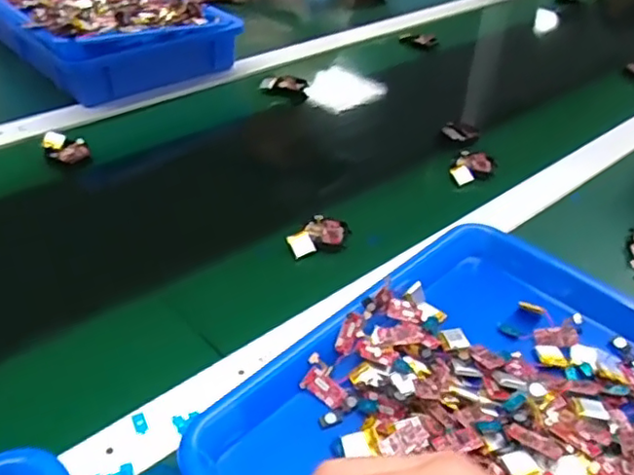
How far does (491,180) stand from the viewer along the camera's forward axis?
64.4cm

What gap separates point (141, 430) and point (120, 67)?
18.57 inches

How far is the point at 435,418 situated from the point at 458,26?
101.9 cm

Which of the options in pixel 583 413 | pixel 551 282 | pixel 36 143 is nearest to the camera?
pixel 583 413

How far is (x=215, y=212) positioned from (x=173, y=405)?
28.57 inches

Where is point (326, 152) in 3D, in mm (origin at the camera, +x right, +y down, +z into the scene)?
(21, -187, 1323)

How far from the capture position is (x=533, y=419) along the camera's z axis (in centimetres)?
37.1

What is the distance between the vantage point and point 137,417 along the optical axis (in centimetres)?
39.1

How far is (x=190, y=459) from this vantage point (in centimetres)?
34.2

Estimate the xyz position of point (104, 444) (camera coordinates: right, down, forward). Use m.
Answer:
(-0.132, 0.129, 0.376)

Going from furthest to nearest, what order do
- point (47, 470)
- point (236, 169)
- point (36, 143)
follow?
point (236, 169) → point (36, 143) → point (47, 470)

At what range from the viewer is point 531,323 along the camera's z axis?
47.0 centimetres

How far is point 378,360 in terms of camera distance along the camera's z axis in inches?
16.58

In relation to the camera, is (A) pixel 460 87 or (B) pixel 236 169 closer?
(B) pixel 236 169

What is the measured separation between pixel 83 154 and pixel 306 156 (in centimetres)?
73.0

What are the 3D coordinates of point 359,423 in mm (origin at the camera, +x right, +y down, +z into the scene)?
(28, 122, 396)

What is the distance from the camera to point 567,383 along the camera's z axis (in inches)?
16.34

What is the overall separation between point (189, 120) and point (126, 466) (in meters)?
0.51

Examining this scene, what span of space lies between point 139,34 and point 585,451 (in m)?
0.63

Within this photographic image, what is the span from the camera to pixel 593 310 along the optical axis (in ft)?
1.57

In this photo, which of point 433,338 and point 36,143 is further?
point 36,143

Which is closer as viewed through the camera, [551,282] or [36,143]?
[551,282]

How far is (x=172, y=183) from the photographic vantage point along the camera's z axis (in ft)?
3.35
